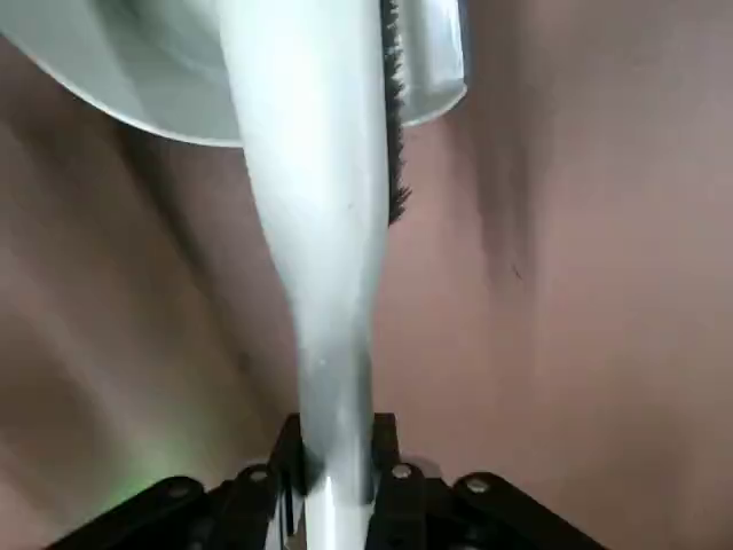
- What's the depth of the brush located at 314,173 in this frame, in cm?
- 10.7 centimetres
- How far is the point at 108,30 from me, looking through this camera, in cm?
- 15.8 centimetres
- What's the distance from my viewpoint to the point at 542,325, in cm?
- 29.3 centimetres
- How far from the camera would you say the point at 266,329 is, in cm?
- 31.0 centimetres
